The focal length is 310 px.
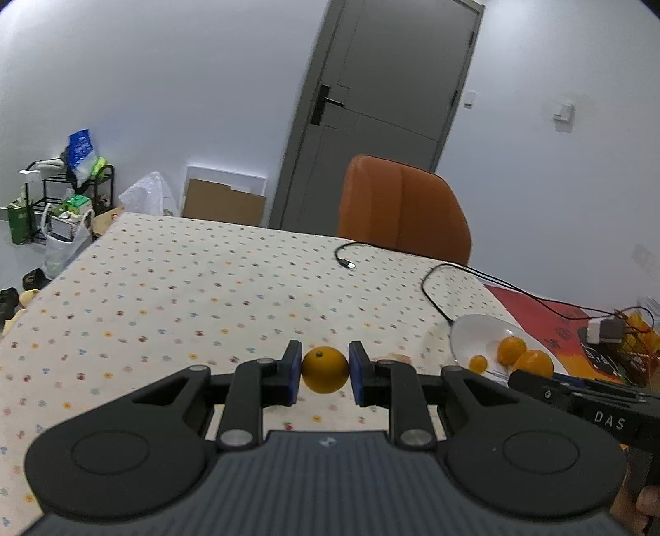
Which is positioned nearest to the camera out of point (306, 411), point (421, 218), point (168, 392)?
point (168, 392)

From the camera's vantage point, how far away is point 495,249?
121.5 centimetres

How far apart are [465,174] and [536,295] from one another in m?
0.796

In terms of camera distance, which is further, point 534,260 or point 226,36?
point 226,36

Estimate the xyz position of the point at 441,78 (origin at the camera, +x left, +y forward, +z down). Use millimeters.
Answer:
(-680, 1451, -1168)

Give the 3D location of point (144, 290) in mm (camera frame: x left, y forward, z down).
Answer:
(206, 305, 16)

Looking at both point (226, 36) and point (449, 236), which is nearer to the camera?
point (449, 236)

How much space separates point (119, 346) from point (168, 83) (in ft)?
5.384

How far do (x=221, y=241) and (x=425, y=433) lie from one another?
17.34 inches

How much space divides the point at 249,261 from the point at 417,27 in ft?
5.764

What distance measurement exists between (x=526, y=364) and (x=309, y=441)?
8.00 inches

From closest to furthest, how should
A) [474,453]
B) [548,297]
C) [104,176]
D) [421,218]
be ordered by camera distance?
[474,453] < [421,218] < [548,297] < [104,176]

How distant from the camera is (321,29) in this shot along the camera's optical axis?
4.065 ft

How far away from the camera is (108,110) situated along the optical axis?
4.031 feet

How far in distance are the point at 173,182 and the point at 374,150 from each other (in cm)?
116.3

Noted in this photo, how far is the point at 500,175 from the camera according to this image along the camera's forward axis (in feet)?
3.946

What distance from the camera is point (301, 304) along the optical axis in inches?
14.50

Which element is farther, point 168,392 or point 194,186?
point 194,186

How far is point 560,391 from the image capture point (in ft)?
0.446

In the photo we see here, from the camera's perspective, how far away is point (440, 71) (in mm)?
1429

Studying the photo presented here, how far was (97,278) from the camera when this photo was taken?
290 mm

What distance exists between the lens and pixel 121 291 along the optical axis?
28.8cm

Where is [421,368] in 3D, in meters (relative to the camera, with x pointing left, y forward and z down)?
(-0.105, 0.319, 0.103)
